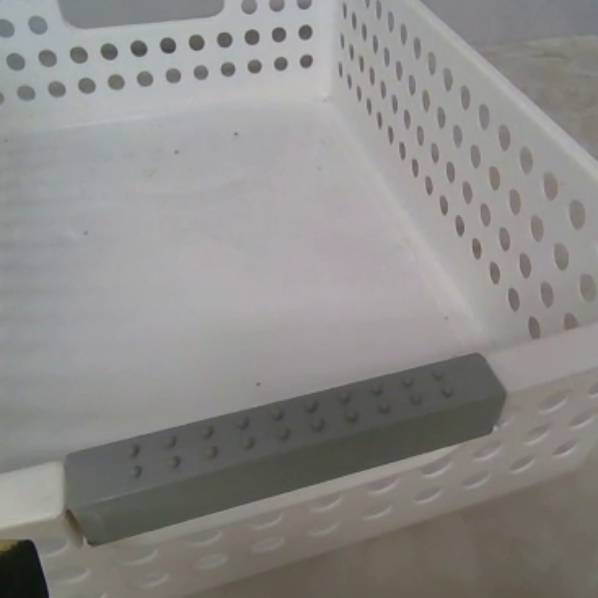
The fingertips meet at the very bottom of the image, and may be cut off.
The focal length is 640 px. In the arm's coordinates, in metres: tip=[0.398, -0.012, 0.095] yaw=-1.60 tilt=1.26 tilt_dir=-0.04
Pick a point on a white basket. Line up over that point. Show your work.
White basket: pixel (297, 201)
Where the gripper would land: below the picture
Error right in the picture: about -0.025 m
Error up in the picture: about 0.215 m
Picture right, in the arm's axes = (cos(yaw), sin(yaw)) = (cos(-1.60), sin(-1.60)) = (-0.029, -1.000)
Picture up, in the arm's axes = (-sin(yaw), cos(yaw)) = (1.000, -0.029)
Move = error right * picture right + error up * picture up = -0.025 * (-0.029, -1.000) + 0.215 * (1.000, -0.029) = (0.216, 0.019) m
New position = tip + move = (0.398, -0.012) + (0.216, 0.019) = (0.614, 0.007) m
Distance to move = sqrt(0.216^2 + 0.019^2) = 0.217 m
Lined up to begin with (within 0.02 m)? 0.217 >= 0.02, so no
